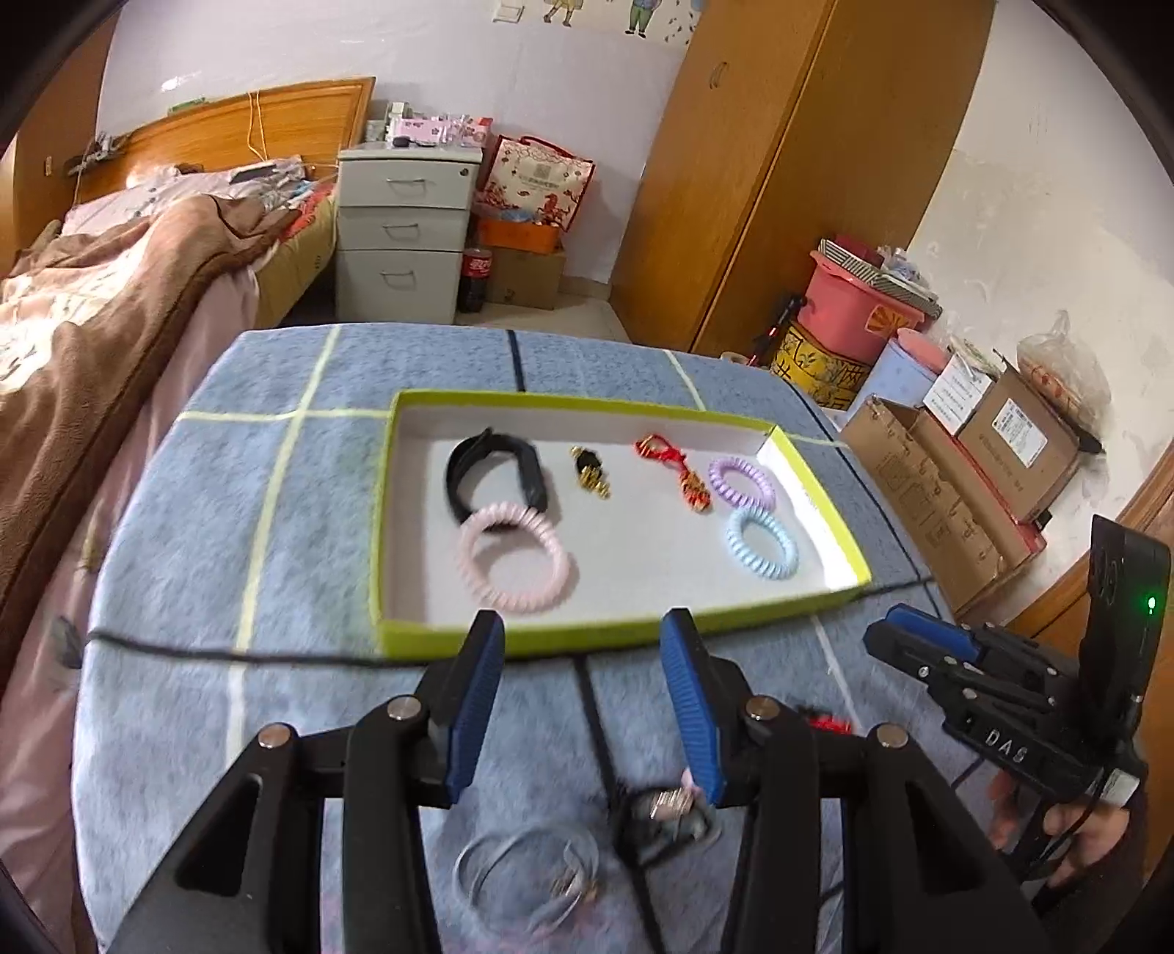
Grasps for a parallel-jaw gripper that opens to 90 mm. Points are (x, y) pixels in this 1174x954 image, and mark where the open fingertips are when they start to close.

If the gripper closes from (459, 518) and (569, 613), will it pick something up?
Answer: Yes

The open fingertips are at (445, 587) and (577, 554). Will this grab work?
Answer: Yes

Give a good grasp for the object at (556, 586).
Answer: [[437, 546], [588, 583]]

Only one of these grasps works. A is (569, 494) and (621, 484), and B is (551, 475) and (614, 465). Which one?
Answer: B

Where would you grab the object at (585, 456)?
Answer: [[559, 478], [610, 468]]

